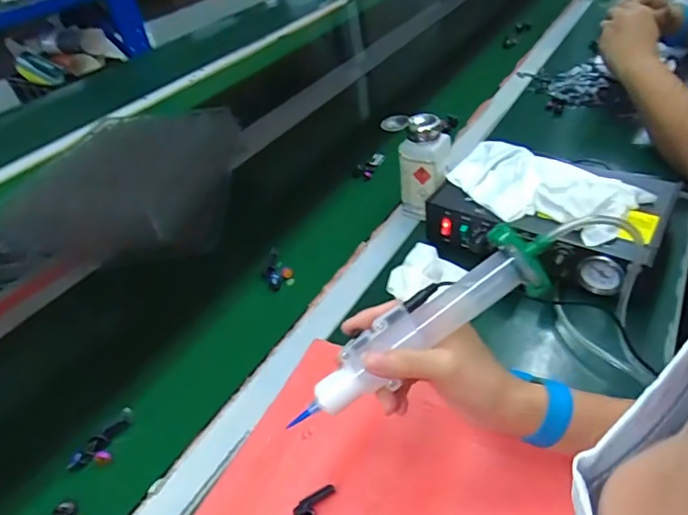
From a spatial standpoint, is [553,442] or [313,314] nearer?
[553,442]

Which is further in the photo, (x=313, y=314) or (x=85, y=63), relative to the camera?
(x=85, y=63)

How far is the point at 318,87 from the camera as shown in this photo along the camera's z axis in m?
1.577

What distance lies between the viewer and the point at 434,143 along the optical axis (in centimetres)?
58.3

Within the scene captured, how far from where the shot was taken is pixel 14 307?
23.67 inches

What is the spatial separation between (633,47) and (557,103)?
144 millimetres

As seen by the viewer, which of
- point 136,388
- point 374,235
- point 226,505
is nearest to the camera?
point 226,505

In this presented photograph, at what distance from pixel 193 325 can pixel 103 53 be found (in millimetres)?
2252

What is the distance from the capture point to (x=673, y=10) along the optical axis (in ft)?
2.572

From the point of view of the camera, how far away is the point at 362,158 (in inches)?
71.02

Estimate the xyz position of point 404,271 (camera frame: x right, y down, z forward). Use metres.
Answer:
(0.062, 0.014, 0.516)

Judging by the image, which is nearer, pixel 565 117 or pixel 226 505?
pixel 226 505

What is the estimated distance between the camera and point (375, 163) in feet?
2.533

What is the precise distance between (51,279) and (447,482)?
518mm

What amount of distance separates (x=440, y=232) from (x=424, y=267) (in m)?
0.083

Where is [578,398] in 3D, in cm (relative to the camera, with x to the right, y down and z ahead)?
(16.1, 9.7, 34.1)

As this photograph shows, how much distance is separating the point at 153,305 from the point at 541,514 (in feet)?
1.878

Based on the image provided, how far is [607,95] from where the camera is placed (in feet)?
2.687

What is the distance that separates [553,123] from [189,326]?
669 millimetres

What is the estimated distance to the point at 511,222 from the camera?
20.89 inches

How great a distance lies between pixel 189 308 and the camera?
2.451 ft

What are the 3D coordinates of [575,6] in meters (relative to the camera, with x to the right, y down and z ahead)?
(0.540, -0.585, 1.160)

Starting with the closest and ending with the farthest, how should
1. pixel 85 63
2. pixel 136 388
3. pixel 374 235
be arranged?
pixel 374 235 < pixel 136 388 < pixel 85 63
